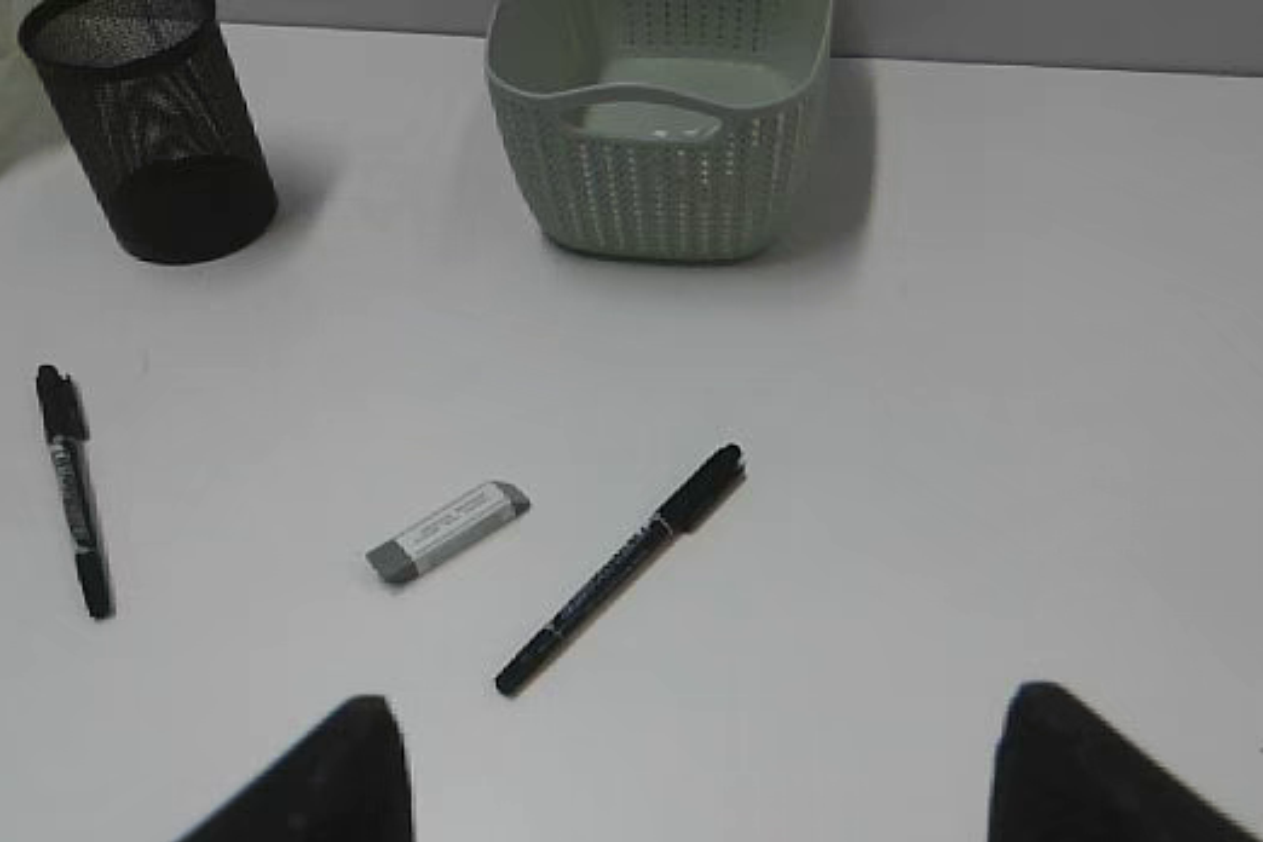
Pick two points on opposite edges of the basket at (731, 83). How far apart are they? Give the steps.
Real span ≈ 13.5 cm
Edge pixels: (502, 130), (816, 130)
Span in pixels = 816 - 502 = 314 px
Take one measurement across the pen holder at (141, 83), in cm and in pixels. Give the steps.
Real span ≈ 7.3 cm
Edge pixels: (75, 148), (240, 94)
Span in pixels = √((240 - 75)² + (148 - 94)²) = 174 px
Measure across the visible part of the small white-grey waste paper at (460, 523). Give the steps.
Real span ≈ 5.9 cm
Edge pixels: (381, 572), (516, 490)
Span in pixels = √((516 - 381)² + (572 - 490)²) = 158 px
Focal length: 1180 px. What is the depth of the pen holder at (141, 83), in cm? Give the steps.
Depth = focal length · real span / span in pixels = 1180 · 7.3 / 174 = 49.5 cm
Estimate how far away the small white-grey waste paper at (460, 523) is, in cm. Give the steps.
Depth = focal length · real span / span in pixels = 1180 · 5.9 / 158 = 44.1 cm
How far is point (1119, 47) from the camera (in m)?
0.656
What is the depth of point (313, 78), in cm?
65.7
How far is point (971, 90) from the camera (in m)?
0.647
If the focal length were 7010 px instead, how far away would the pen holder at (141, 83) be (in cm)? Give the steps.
Depth = focal length · real span / span in pixels = 7010 · 7.3 / 174 = 294.1 cm
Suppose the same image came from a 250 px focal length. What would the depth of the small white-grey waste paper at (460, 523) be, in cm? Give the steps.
Depth = focal length · real span / span in pixels = 250 · 5.9 / 158 = 9.3 cm
